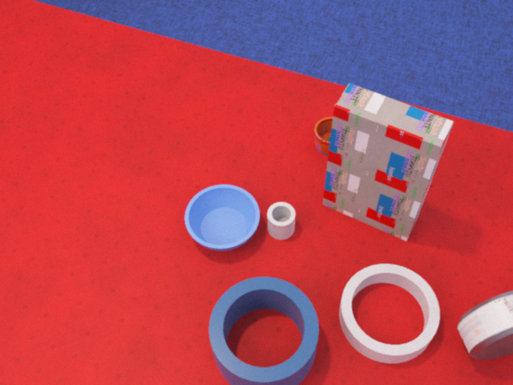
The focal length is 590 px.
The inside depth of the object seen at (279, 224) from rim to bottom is 0.023 m.
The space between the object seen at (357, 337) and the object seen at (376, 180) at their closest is 0.045 m.
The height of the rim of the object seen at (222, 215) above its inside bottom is 0.025 m.
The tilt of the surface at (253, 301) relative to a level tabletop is 90°.
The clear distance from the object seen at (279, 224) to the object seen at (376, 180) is 0.042 m.
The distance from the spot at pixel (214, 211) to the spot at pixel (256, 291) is 0.134 m.
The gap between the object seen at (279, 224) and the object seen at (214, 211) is 0.008 m.
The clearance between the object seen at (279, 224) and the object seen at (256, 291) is 0.069 m.
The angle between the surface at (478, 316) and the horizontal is 53°.
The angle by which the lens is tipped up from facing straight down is 34°.
